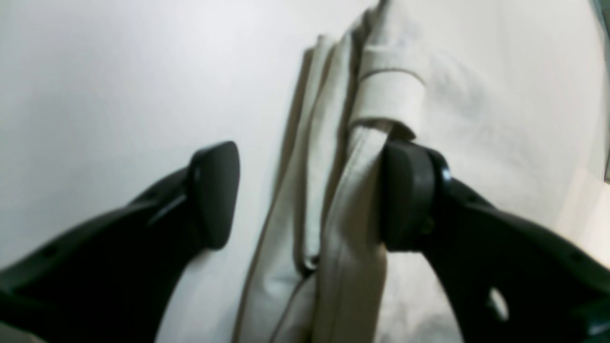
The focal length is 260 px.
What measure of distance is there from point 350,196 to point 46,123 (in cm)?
11.3

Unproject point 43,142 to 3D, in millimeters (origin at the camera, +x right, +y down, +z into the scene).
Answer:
(-96, -11, 91)

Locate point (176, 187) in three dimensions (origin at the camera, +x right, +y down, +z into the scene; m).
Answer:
(-0.038, 0.004, 0.074)

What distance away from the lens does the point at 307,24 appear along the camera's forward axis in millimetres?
139

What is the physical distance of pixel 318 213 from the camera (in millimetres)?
104

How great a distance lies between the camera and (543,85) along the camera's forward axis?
279 millimetres

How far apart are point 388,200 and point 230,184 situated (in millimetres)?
58

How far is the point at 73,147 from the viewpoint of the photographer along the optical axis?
3.76 inches

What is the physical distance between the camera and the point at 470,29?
20.9 cm

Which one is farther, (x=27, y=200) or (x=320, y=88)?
(x=320, y=88)

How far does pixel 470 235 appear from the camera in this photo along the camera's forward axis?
0.067 meters

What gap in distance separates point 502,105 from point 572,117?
0.190 metres

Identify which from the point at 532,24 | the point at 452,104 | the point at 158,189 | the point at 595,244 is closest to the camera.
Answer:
the point at 158,189

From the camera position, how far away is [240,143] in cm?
12.6

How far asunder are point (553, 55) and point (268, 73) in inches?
13.60

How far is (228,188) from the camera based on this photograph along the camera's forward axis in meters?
0.096

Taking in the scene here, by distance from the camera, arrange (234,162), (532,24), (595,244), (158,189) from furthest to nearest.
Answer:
1. (595,244)
2. (532,24)
3. (234,162)
4. (158,189)

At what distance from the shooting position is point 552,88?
292 millimetres

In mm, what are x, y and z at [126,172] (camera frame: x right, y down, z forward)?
(-74, -1, 104)

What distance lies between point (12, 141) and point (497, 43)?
325mm

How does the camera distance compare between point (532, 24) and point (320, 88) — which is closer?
point (320, 88)

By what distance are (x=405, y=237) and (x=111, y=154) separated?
4.46 inches
